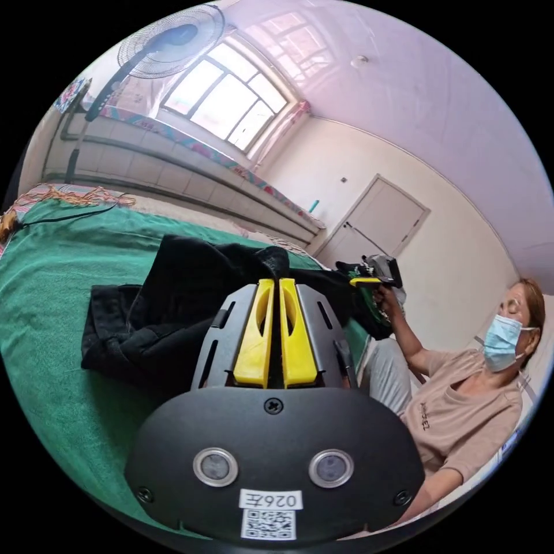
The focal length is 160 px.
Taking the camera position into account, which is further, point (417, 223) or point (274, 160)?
point (274, 160)

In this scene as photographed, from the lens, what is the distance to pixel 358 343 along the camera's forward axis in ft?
2.236

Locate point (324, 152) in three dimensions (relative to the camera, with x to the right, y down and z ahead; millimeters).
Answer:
(999, -2843, 2831)

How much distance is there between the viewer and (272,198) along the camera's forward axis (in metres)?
1.732

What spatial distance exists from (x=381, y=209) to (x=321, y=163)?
5.342 ft

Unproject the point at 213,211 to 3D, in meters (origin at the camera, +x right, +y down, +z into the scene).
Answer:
(-0.617, -0.659, 1.382)

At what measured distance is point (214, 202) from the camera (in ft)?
4.340

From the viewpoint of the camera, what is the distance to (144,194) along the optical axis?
83.0 cm

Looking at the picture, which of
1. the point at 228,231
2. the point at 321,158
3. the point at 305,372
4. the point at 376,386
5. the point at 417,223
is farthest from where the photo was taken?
the point at 321,158

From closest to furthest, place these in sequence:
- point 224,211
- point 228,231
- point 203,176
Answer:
point 228,231 → point 203,176 → point 224,211

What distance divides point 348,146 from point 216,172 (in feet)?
10.535

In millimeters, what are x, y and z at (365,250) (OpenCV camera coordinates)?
(1555, -563, 2659)

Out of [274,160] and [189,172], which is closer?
[189,172]

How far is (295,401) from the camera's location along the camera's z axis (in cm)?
4.7

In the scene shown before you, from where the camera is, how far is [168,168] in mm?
830

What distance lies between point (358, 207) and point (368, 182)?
1.939ft

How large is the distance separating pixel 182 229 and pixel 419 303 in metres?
3.205

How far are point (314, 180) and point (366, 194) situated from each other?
1.120 m

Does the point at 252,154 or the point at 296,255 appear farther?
the point at 252,154

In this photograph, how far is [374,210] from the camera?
8.219 feet

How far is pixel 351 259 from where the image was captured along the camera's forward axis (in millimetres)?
2777

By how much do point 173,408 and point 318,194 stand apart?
3545 millimetres

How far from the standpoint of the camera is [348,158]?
2.622 meters
